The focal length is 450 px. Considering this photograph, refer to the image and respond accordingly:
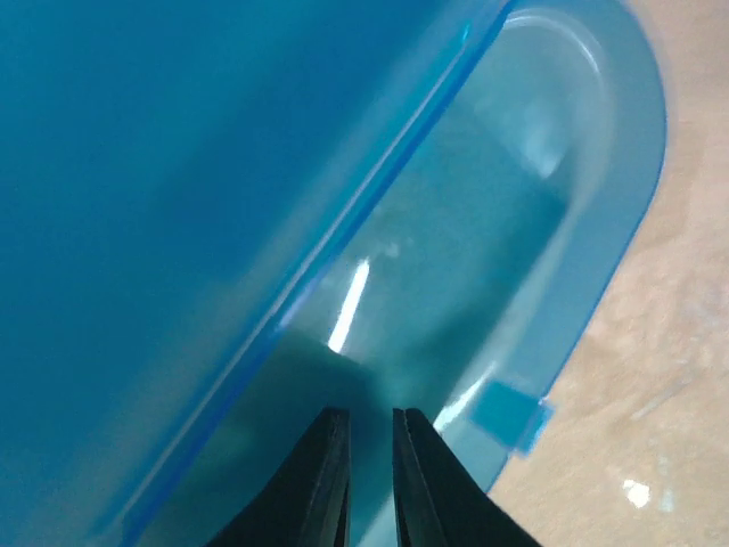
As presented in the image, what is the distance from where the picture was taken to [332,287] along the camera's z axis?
0.098 meters

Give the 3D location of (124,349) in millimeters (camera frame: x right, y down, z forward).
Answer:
(-47, 14, 86)

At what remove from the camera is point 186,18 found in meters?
0.086

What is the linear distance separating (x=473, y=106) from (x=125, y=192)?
0.079 metres

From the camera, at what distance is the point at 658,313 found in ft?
0.420

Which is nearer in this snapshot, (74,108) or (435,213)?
(74,108)

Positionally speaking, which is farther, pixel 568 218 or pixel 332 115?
pixel 568 218

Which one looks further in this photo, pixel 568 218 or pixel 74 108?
pixel 568 218

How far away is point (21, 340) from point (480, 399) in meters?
0.098

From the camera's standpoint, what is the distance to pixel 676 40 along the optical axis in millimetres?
125

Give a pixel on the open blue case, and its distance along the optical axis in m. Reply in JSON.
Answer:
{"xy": [535, 205], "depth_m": 0.113}

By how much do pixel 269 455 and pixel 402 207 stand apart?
0.062 m

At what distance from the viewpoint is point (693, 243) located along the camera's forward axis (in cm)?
13.1

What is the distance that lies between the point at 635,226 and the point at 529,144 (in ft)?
0.135

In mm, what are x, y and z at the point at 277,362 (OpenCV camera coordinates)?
(-19, 19, 95)

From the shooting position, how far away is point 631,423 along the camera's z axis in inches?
4.99

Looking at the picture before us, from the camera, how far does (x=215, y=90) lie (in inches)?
3.49

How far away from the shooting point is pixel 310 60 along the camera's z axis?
0.094 m
